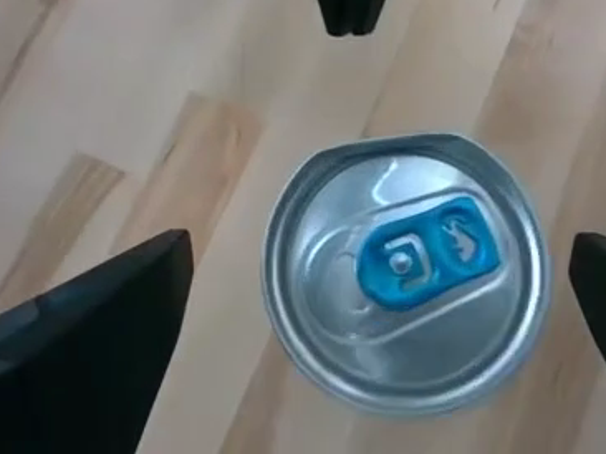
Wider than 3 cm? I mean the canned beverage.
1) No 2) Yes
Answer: 2
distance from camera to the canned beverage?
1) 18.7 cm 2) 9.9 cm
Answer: 2
